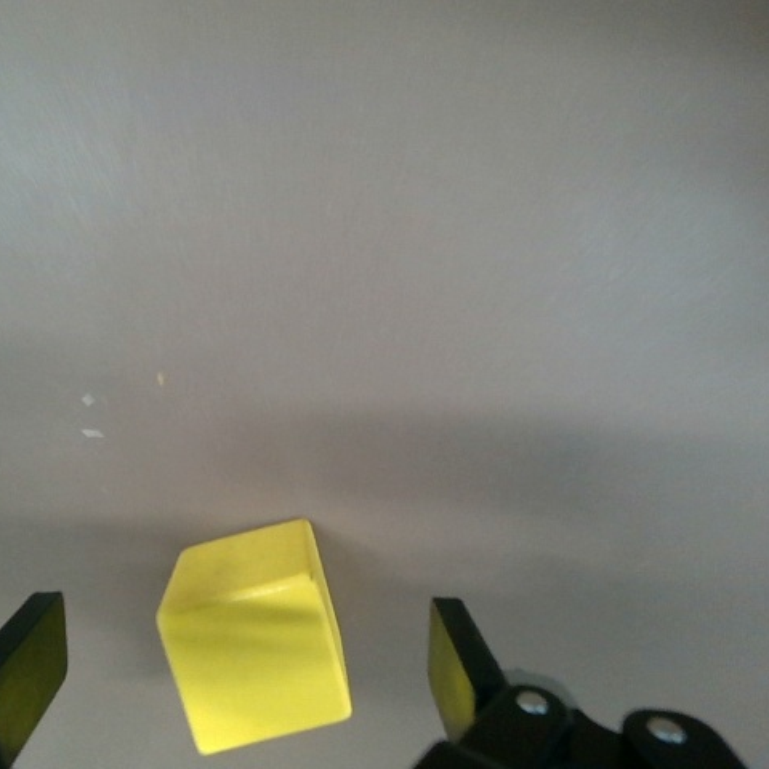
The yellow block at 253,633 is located 1.9 centimeters from the end effector's fingertips.
